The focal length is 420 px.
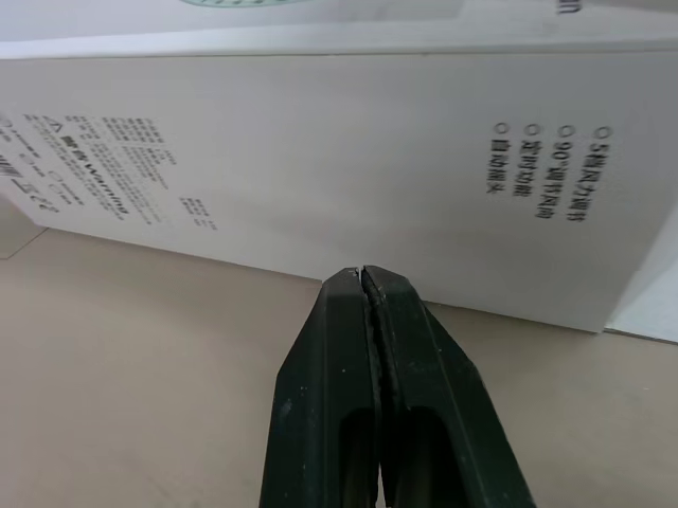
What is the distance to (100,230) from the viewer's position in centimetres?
16.8

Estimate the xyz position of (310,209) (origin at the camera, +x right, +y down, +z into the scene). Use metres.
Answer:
(-0.008, -0.012, 0.120)

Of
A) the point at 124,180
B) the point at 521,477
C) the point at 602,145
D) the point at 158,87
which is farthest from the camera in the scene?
the point at 124,180

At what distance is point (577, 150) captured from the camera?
0.078 metres

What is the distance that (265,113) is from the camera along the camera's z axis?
99 millimetres

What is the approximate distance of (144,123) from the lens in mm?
114

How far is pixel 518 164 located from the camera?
84mm

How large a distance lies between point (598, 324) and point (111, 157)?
0.485 ft

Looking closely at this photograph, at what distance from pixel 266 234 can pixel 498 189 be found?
7.1cm

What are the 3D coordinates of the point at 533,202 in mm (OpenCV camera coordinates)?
(41, -10, 89)

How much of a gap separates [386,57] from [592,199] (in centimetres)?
5.0

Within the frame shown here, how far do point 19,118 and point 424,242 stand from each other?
0.463 ft

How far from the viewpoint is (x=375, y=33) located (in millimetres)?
78

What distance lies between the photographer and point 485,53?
0.070m

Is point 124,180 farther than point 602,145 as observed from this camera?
Yes

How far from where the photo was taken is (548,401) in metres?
0.111

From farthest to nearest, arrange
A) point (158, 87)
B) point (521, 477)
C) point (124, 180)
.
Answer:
point (124, 180), point (158, 87), point (521, 477)

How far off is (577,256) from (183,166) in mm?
102

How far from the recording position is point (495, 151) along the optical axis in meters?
0.083

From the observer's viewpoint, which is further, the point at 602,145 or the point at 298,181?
the point at 298,181

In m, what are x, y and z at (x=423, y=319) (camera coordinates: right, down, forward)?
(0.014, 0.011, 0.070)

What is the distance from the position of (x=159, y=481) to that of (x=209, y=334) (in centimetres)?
4.6

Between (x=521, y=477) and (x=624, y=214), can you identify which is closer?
(x=521, y=477)
